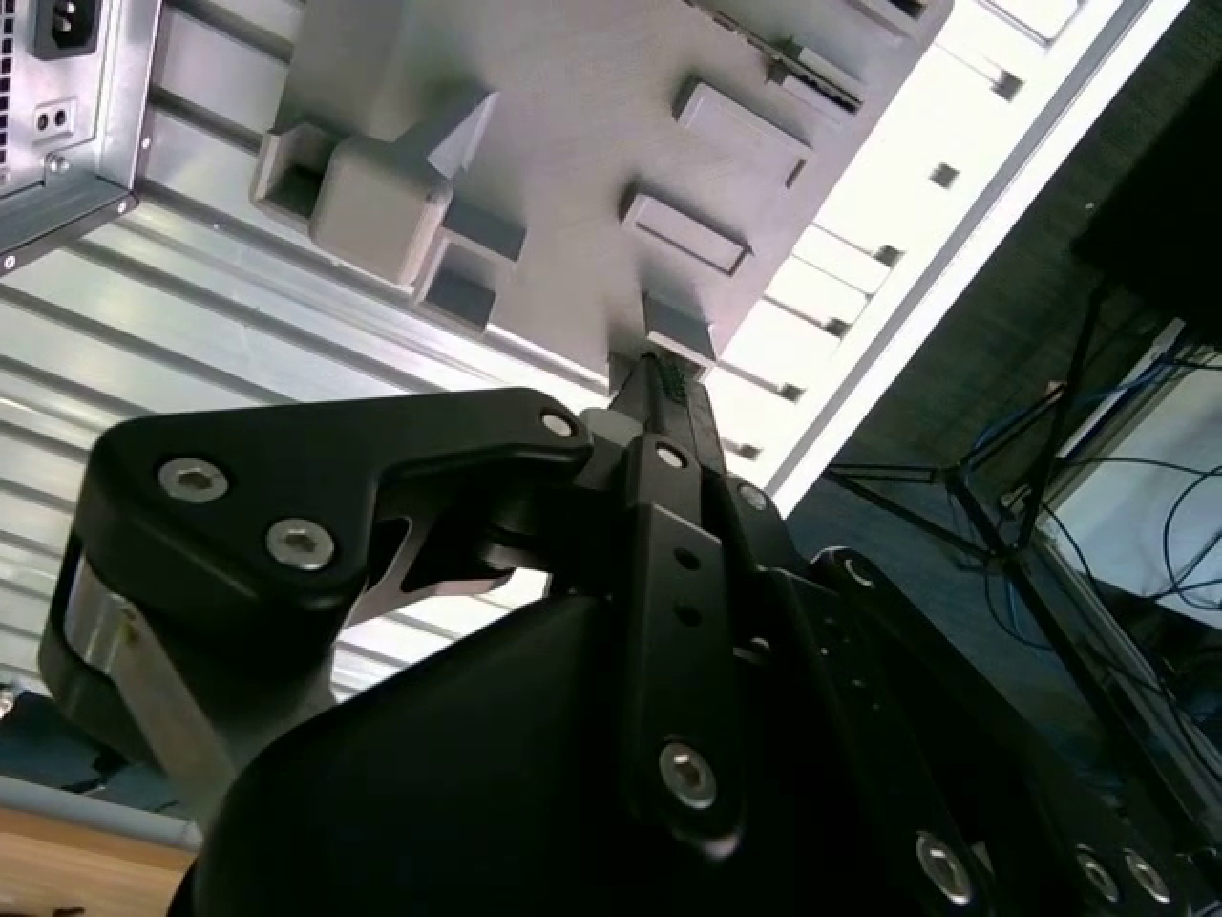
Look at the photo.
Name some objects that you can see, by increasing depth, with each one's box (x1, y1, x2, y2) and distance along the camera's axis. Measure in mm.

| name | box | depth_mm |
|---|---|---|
| metal power supply | [0, 0, 160, 273] | 274 |
| black metal frame | [823, 281, 1222, 888] | 885 |

